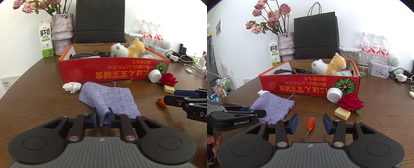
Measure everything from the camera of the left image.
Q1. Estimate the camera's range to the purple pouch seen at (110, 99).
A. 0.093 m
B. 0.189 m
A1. B. 0.189 m

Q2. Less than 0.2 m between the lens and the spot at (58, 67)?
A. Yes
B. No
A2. B. No

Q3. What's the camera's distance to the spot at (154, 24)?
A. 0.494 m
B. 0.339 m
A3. A. 0.494 m

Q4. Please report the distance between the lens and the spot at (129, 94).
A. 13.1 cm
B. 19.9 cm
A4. B. 19.9 cm

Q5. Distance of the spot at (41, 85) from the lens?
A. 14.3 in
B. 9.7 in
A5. B. 9.7 in

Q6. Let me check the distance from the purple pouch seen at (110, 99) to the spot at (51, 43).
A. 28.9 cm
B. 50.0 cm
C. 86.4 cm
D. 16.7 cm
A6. B. 50.0 cm

